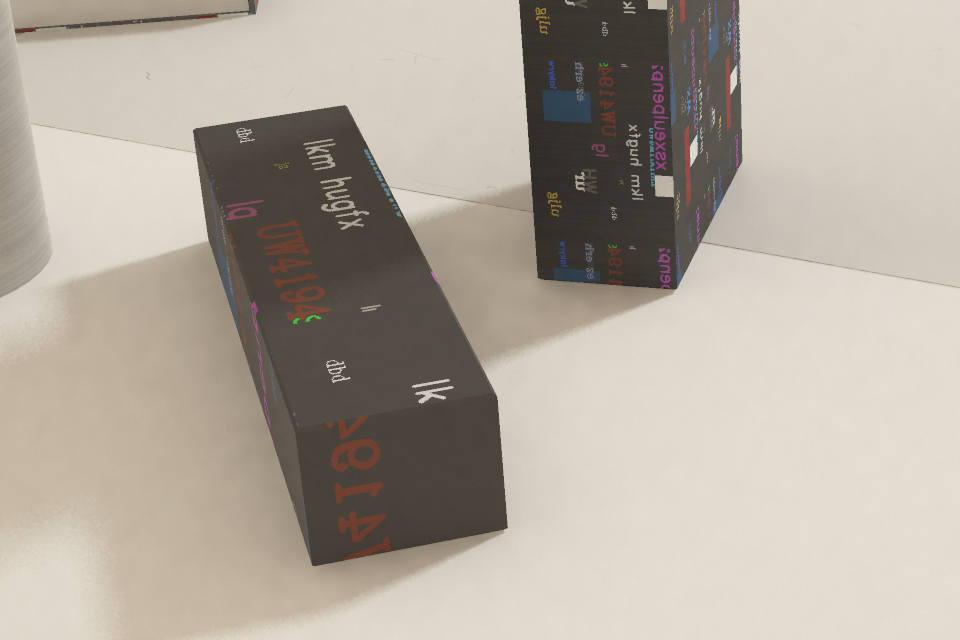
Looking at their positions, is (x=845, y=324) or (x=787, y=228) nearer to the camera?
(x=845, y=324)

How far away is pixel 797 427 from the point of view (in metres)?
0.55

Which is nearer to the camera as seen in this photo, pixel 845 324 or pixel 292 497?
pixel 292 497

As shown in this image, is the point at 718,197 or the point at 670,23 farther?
the point at 718,197

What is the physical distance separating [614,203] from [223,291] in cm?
11.5

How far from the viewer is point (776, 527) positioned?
510 millimetres

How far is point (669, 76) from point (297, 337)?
0.421 feet

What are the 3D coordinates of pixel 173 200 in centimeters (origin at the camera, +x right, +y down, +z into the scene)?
(-9.5, -3.7, 69.7)

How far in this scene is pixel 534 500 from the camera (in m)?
0.53

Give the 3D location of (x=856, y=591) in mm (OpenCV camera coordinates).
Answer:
(81, 59, 486)

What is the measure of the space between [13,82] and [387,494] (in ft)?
0.66

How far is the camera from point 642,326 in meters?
0.60

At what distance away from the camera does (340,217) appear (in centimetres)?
59.0

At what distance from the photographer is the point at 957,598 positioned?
48.1 centimetres

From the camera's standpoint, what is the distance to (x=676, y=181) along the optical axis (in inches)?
23.84

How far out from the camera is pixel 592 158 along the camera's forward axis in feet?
1.99

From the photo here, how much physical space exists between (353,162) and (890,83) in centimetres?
20.9
